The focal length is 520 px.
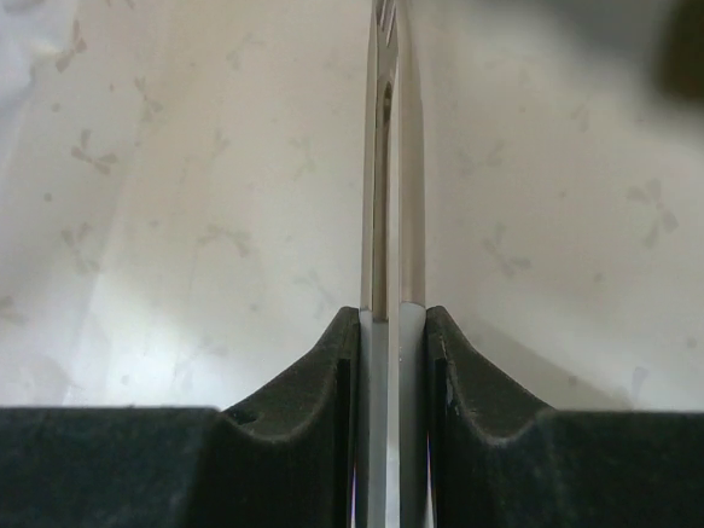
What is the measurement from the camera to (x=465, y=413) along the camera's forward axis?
0.07 m

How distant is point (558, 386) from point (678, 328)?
4.5cm

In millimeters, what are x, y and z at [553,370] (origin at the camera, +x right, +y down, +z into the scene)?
(74, 39, 185)

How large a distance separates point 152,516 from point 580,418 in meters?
0.03

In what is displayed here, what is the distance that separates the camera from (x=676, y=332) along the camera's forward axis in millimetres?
167

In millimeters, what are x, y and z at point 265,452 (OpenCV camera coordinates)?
(-7, 16, 44)

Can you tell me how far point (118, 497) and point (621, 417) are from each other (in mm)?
32

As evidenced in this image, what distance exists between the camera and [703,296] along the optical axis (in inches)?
6.43

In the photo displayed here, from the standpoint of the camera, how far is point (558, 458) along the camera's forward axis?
32 millimetres

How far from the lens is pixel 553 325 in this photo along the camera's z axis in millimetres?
186

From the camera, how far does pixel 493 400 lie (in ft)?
0.26

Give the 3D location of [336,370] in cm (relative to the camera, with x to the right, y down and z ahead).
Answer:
(-0.3, 2.0, 9.7)

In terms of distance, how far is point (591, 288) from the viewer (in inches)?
7.07

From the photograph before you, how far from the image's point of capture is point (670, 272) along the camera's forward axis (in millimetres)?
168

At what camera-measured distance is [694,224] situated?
0.16 metres
